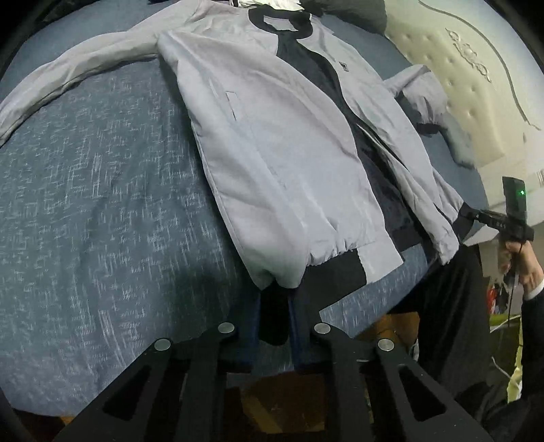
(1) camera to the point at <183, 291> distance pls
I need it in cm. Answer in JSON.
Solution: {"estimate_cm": 15.5}
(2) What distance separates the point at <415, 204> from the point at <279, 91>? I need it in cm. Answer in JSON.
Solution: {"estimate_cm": 24.8}
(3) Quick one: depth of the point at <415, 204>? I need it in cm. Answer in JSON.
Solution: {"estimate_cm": 26.2}
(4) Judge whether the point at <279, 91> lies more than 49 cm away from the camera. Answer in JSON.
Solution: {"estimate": false}
